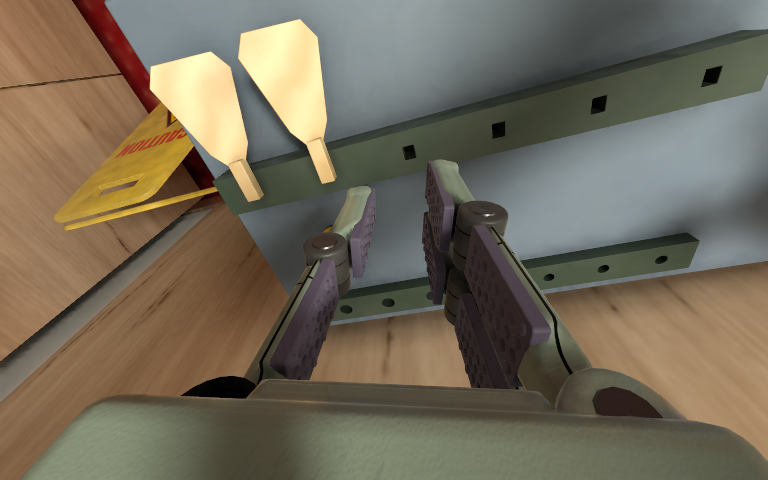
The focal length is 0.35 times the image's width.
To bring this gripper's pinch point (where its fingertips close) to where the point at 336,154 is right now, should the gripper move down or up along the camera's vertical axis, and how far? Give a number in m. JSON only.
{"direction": "up", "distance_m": 0.062}

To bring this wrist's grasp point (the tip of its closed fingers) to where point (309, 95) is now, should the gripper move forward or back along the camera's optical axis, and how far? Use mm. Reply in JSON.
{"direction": "forward", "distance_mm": 83}

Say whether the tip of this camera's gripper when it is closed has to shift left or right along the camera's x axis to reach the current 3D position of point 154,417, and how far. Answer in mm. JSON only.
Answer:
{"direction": "left", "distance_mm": 35}

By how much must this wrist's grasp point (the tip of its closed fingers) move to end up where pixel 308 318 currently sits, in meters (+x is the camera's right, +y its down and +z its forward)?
(-0.026, 0.028, -0.058)

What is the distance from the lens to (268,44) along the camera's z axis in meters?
0.192

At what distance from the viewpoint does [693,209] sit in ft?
0.937

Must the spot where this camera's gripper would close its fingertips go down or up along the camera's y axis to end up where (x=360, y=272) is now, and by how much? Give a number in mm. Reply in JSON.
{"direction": "down", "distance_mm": 21}

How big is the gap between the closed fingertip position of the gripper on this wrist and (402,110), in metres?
0.153

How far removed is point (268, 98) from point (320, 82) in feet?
0.130

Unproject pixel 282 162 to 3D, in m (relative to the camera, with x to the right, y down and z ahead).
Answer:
(-0.086, -0.066, 0.245)

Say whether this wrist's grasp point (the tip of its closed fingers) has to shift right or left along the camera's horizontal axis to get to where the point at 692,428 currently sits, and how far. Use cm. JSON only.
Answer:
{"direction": "right", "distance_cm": 2.9}

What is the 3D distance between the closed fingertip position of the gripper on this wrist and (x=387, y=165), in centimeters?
12.4

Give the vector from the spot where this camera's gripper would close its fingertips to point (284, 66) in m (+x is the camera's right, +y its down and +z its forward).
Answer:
(-0.076, -0.112, 0.070)

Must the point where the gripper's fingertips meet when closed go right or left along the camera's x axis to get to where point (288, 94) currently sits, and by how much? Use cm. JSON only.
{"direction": "left", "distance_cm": 7.6}

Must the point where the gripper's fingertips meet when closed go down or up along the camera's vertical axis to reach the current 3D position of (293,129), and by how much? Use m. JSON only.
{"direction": "up", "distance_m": 0.074}

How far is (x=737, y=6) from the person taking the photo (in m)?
0.198

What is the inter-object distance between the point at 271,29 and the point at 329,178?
4.10 inches

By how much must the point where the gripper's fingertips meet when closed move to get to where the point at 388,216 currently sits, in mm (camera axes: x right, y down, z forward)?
(-2, -16, 174)

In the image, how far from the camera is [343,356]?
0.380 metres
